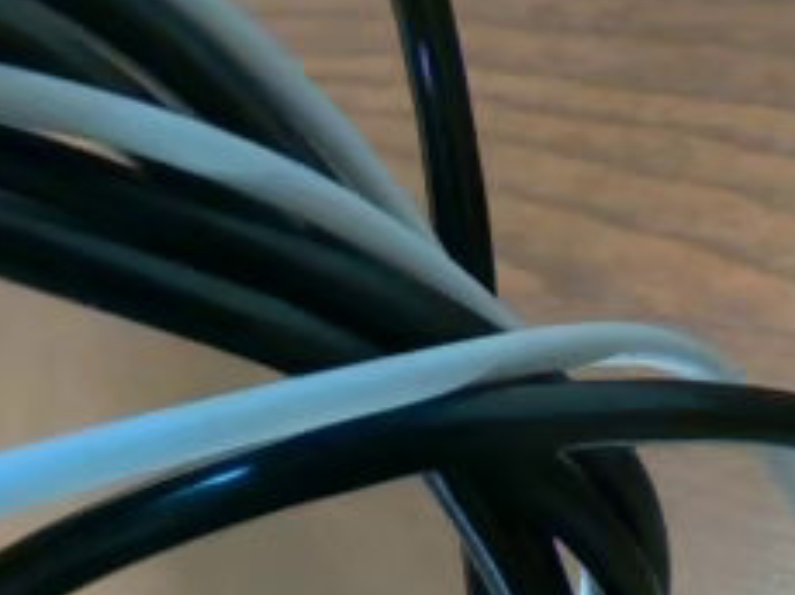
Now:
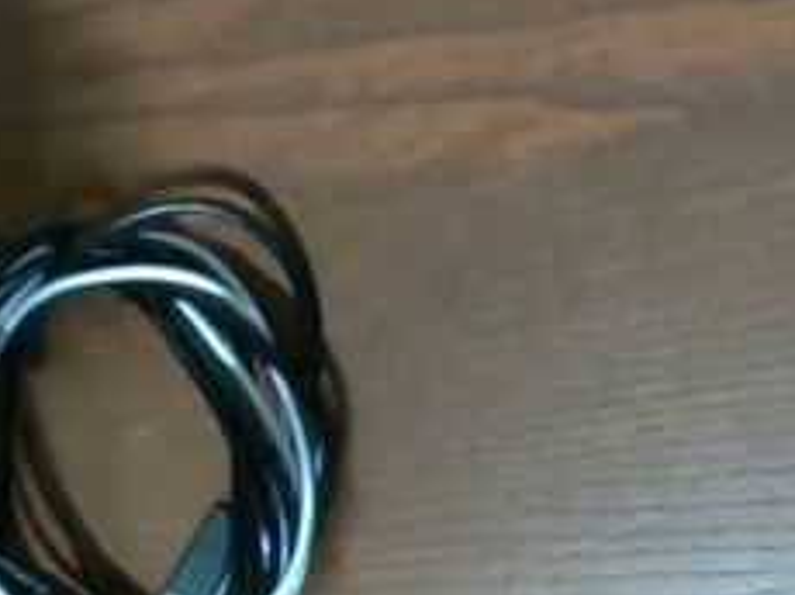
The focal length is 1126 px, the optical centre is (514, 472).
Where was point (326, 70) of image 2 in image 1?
out of view
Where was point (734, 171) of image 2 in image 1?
out of view
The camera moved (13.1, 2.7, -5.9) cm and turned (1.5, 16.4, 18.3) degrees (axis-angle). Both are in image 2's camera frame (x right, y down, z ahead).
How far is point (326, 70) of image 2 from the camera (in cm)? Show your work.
In image 1: out of view, so can't triangulate
Depth by eye ≈ 27.3 cm
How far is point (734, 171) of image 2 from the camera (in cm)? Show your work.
In image 1: out of view, so can't triangulate
Depth by eye ≈ 23.6 cm
